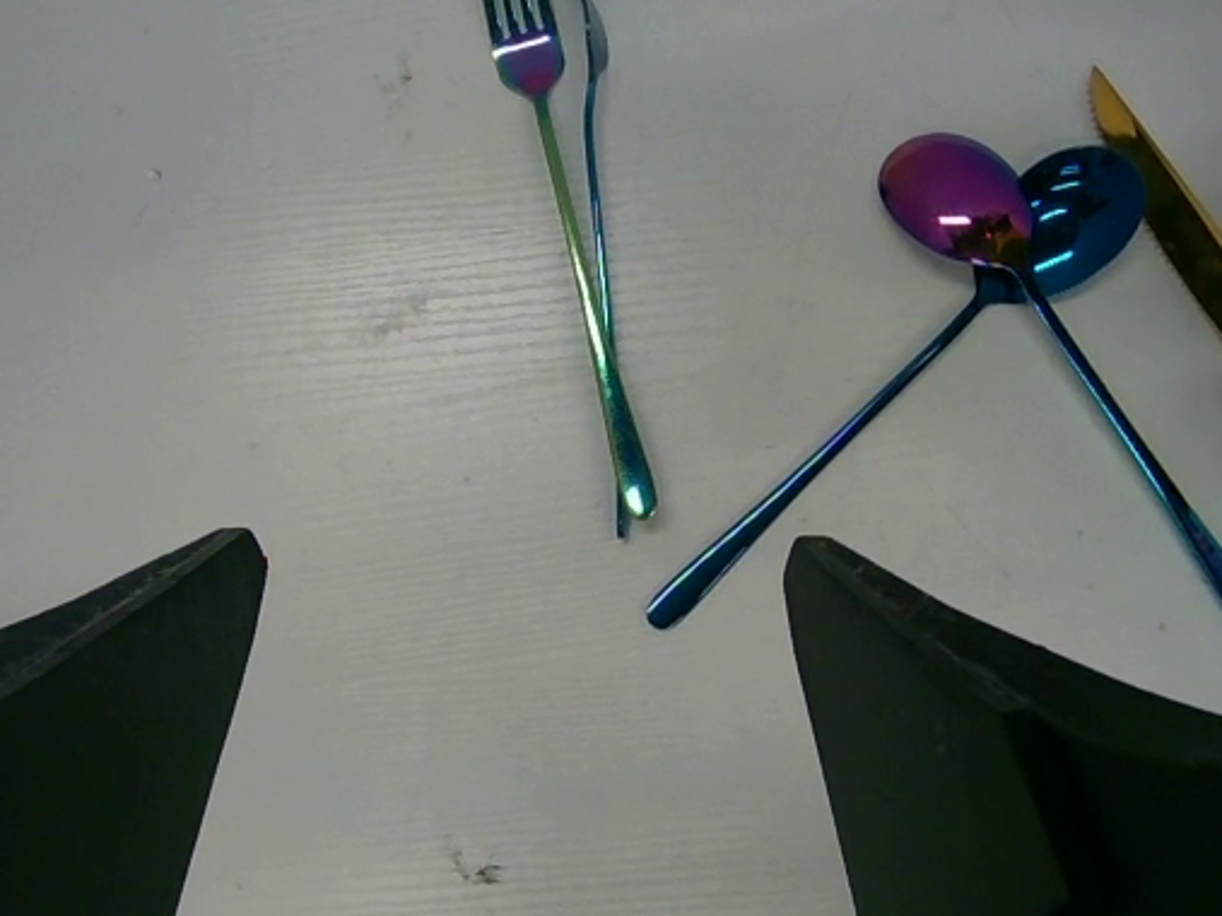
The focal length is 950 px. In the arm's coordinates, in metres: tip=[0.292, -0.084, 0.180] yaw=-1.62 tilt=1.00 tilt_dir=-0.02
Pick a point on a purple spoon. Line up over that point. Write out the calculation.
Purple spoon: at (948, 189)
Going straight down, the gripper lands at: (566, 556)
Gap right in the picture ≈ 0.123 m
Gap up in the picture ≈ 0.116 m
Picture right, in the arm's axes = (cos(yaw), sin(yaw)) = (cos(-1.62), sin(-1.62)) = (-0.049, -0.999)
Picture up, in the arm's axes = (-sin(yaw), cos(yaw)) = (0.999, -0.049)
Move = gap right × picture right + gap up × picture up = 0.123 × (-0.049, -0.999) + 0.116 × (0.999, -0.049) = (0.110, -0.129) m
Goal = tip + move = (0.292, -0.084) + (0.110, -0.129) = (0.402, -0.213) m
Length of the move = √(0.110² + (-0.129)²) = 0.170 m
Lined up to begin with (within 0.02 m)? 0.170 ≥ 0.02, so no
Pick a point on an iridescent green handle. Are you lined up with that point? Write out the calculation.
Iridescent green handle: at (632, 473)
Going straight down, the gripper lands at: (566, 556)
Gap right in the picture ≈ 0.022 m
Gap up in the picture ≈ 0.026 m
Picture right, in the arm's axes = (cos(yaw), sin(yaw)) = (cos(-1.62), sin(-1.62)) = (-0.049, -0.999)
Picture up, in the arm's axes = (-sin(yaw), cos(yaw)) = (0.999, -0.049)
Move = gap right × picture right + gap up × picture up = 0.022 × (-0.049, -0.999) + 0.026 × (0.999, -0.049) = (0.025, -0.023) m
Goal = tip + move = (0.292, -0.084) + (0.025, -0.023) = (0.317, -0.107) m
Length of the move = √(0.025² + (-0.023)²) = 0.034 m
Lined up (within 0.02 m)? 0.034 ≥ 0.02, so no
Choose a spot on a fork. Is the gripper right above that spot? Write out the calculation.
Fork: at (521, 20)
Going straight down, the gripper lands at: (566, 556)
Gap right in the picture ≈ -0.015 m
Gap up in the picture ≈ 0.182 m
Picture right, in the arm's axes = (cos(yaw), sin(yaw)) = (cos(-1.62), sin(-1.62)) = (-0.049, -0.999)
Picture up, in the arm's axes = (-sin(yaw), cos(yaw)) = (0.999, -0.049)
Move = gap right × picture right + gap up × picture up = -0.015 × (-0.049, -0.999) + 0.182 × (0.999, -0.049) = (0.183, 0.006) m
Goal = tip + move = (0.292, -0.084) + (0.183, 0.006) = (0.475, -0.078) m
Length of the move = √(0.183² + 0.006²) = 0.183 m
Lined up (within 0.02 m)? 0.183 ≥ 0.02, so no
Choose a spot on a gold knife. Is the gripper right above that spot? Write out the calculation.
Gold knife: at (1189, 237)
Going straight down, the gripper lands at: (566, 556)
Gap right in the picture ≈ 0.205 m
Gap up in the picture ≈ 0.104 m
Picture right, in the arm's axes = (cos(yaw), sin(yaw)) = (cos(-1.62), sin(-1.62)) = (-0.049, -0.999)
Picture up, in the arm's axes = (-sin(yaw), cos(yaw)) = (0.999, -0.049)
Move = gap right × picture right + gap up × picture up = 0.205 × (-0.049, -0.999) + 0.104 × (0.999, -0.049) = (0.094, -0.210) m
Goal = tip + move = (0.292, -0.084) + (0.094, -0.210) = (0.386, -0.294) m
Length of the move = √(0.094² + (-0.210)²) = 0.230 m
Lined up (within 0.02 m)? 0.230 ≥ 0.02, so no
